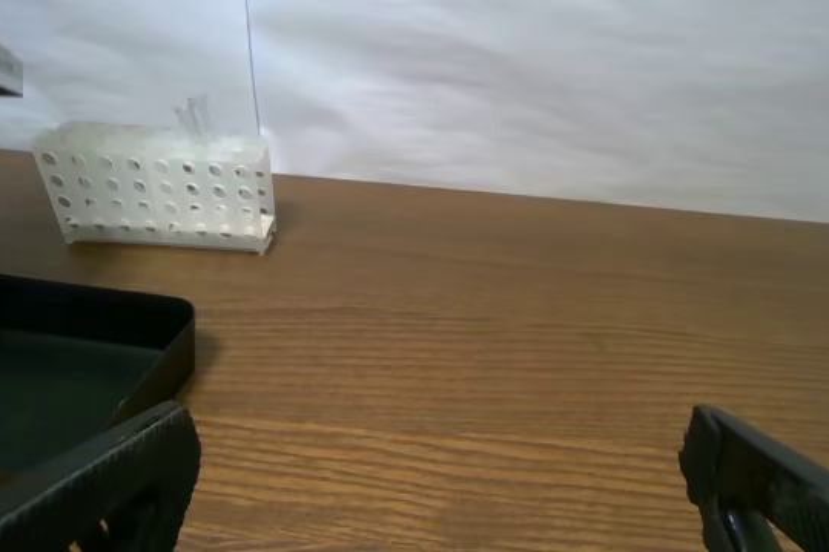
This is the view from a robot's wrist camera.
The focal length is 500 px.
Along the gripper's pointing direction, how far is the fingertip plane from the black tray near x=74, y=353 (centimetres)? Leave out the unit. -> 19.4
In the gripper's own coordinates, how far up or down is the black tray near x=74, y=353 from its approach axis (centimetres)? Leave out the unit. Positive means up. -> -12.8
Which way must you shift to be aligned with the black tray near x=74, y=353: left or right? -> left
